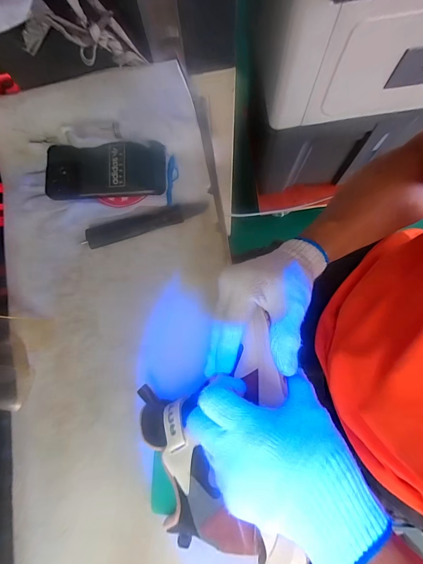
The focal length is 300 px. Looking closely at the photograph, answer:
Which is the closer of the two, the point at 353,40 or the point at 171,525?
the point at 171,525

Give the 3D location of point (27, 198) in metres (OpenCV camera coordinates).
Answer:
(-0.261, -0.118, 0.425)

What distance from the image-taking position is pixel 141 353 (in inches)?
15.24

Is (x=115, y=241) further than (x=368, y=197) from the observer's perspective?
Yes

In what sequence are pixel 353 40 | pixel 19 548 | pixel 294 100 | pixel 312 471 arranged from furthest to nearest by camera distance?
pixel 294 100 → pixel 353 40 → pixel 19 548 → pixel 312 471

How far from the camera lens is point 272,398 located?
287 millimetres

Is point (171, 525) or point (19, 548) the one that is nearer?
point (171, 525)

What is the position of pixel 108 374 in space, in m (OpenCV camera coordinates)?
(-0.130, 0.116, 0.379)

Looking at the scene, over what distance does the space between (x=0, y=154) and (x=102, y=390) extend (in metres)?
0.364

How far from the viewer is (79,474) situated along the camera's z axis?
14.09 inches

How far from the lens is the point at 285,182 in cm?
104.0

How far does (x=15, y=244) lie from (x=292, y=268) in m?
0.369

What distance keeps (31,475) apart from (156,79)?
50.1cm

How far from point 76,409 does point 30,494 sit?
10.5 centimetres

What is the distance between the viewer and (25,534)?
34.8 cm

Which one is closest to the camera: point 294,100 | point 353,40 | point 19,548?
point 19,548

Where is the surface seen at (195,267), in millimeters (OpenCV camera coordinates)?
(-22, -19, 409)

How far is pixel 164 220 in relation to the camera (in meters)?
0.414

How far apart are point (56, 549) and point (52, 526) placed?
0.97 inches

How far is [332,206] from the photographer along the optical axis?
35.9cm

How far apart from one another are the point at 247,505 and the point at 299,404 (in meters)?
0.086

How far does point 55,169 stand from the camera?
419 millimetres

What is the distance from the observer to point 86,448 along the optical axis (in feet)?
1.185
